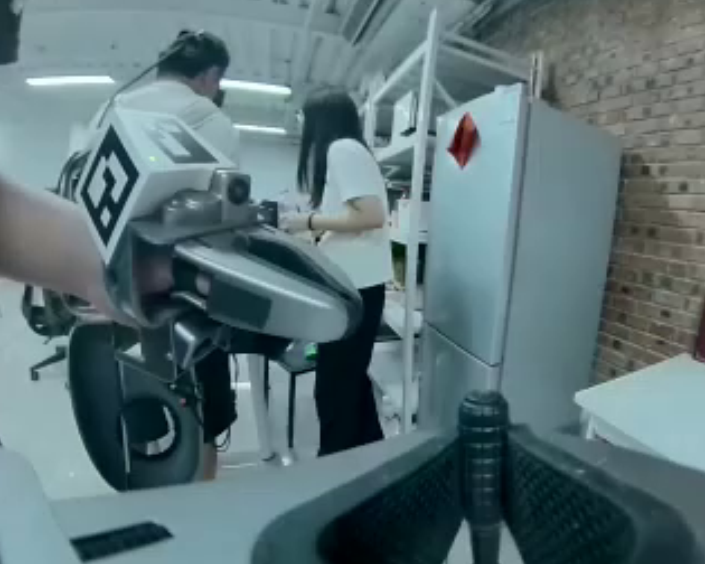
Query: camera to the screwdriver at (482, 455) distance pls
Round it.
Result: 0.10 m
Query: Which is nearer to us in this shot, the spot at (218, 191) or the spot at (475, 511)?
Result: the spot at (475, 511)
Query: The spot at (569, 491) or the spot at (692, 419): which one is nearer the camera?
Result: the spot at (569, 491)
